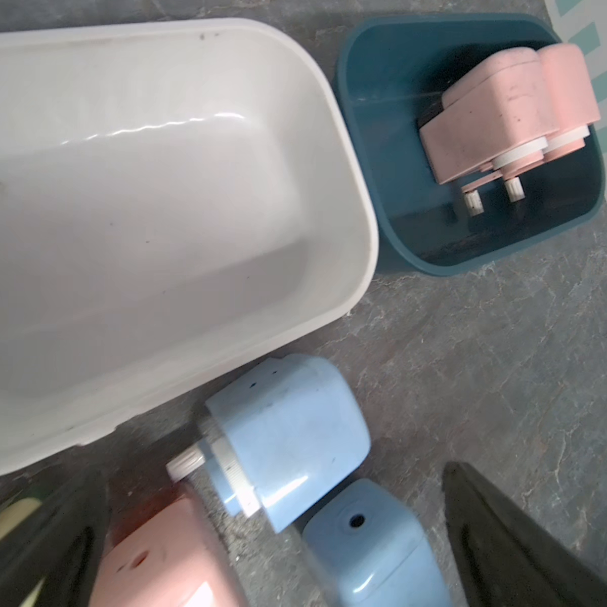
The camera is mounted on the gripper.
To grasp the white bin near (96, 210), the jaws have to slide left.
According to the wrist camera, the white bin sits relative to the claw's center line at 3.7 centimetres up.
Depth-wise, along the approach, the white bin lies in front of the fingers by 14.5 centimetres.
